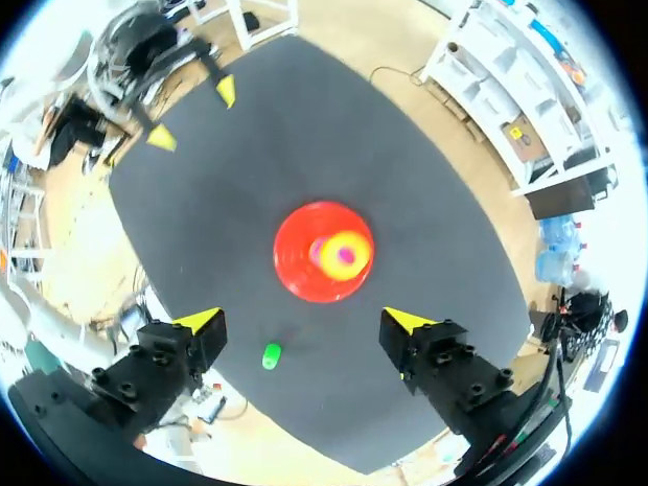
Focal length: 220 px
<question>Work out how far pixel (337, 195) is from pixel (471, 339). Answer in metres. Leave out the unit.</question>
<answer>0.450</answer>
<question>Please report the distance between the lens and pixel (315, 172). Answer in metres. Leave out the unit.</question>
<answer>0.395</answer>
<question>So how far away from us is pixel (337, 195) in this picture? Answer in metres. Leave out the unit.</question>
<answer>0.395</answer>
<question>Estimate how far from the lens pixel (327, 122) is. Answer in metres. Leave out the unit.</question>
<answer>0.400</answer>
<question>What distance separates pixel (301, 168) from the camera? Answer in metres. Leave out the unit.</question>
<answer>0.394</answer>
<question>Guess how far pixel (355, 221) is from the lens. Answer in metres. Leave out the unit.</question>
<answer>0.375</answer>
